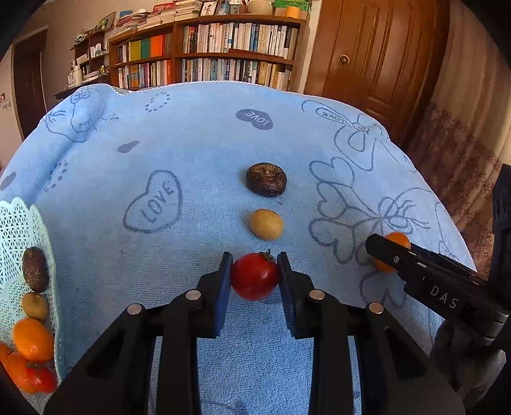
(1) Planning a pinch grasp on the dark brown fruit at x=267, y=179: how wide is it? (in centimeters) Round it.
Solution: I'd put it at 4 cm.
